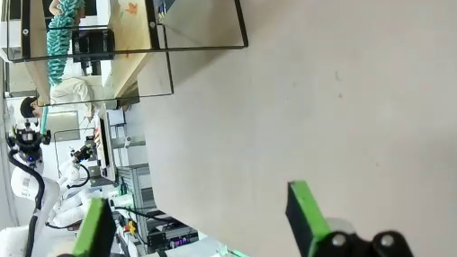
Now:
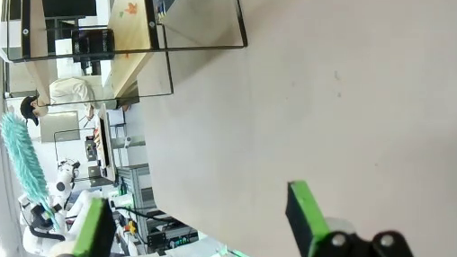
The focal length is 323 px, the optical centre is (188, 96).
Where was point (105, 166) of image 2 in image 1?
[105, 166]
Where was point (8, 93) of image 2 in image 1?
[8, 93]
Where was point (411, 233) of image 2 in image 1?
[411, 233]
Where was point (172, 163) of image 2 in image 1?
[172, 163]
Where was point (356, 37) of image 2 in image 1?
[357, 37]
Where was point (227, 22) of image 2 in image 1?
[227, 22]
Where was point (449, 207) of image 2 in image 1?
[449, 207]
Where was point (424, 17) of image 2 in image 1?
[425, 18]
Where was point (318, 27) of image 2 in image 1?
[319, 27]
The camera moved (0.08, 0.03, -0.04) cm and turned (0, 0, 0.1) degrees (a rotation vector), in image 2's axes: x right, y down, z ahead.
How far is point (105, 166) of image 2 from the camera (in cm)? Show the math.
Match in image 1: (105, 166)
Lens distortion: small
With the camera's turn undone = (105, 166) rotated by (0, 0, -0.1) degrees = (105, 166)
Disparity in x = 105 - 105 = 0 px, too small to triangulate
Depth: about 241.9 cm
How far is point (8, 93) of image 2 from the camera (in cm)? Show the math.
Match in image 1: (8, 93)
Lens distortion: too large to triangulate
Depth: about 524.5 cm
